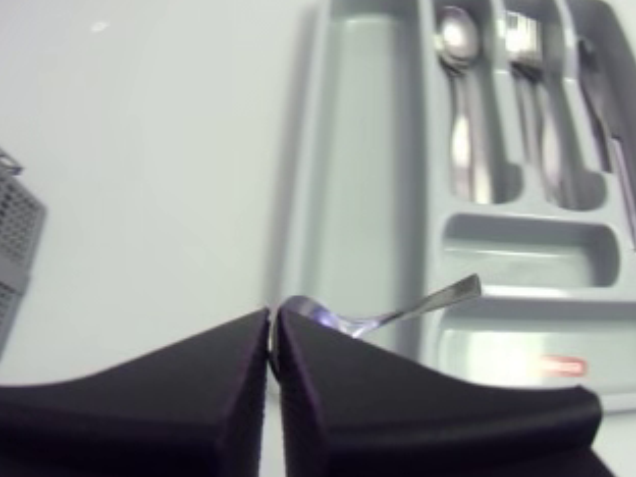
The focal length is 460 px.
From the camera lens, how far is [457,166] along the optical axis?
0.334 meters

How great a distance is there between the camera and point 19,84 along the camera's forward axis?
1.381ft

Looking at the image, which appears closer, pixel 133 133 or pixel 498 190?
pixel 498 190

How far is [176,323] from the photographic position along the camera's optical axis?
0.304 m

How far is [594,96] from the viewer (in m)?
0.351

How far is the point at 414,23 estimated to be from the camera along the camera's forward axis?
0.375m

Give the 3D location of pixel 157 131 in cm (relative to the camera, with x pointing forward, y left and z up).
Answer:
(37.3, 13.7, 9.1)

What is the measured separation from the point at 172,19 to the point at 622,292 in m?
0.477

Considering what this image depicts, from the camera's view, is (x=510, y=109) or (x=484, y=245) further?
(x=510, y=109)

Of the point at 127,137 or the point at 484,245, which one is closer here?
the point at 484,245

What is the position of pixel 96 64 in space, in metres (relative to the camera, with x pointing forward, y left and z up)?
(0.418, 0.229, 0.179)

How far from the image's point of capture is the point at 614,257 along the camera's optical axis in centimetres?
26.0

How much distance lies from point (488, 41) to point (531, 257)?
18.9 cm

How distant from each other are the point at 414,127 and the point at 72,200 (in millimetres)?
288

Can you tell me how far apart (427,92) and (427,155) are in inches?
1.93

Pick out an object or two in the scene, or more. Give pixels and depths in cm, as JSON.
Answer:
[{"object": "silver spoon", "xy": [459, 68], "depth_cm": 36.4}, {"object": "silver fork", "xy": [526, 60], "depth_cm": 36.5}, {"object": "grey moulded drawer organizer", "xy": [363, 143], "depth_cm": 34.9}, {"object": "silver knife", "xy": [606, 129], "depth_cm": 33.5}]

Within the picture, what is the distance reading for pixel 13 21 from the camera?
0.480 m

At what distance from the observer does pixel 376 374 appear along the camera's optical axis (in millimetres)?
64
